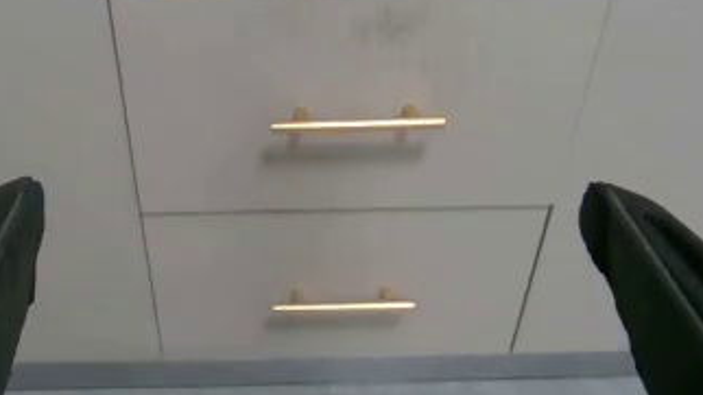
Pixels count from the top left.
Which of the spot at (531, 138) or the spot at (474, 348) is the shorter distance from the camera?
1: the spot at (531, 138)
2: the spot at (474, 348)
1
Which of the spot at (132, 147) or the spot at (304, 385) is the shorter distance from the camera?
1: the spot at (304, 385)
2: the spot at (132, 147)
2
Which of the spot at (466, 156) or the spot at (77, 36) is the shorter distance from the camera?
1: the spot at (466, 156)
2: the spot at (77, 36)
2
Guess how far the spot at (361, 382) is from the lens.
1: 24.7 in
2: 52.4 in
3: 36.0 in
3
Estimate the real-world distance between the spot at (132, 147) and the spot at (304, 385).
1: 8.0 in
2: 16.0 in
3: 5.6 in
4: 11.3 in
2
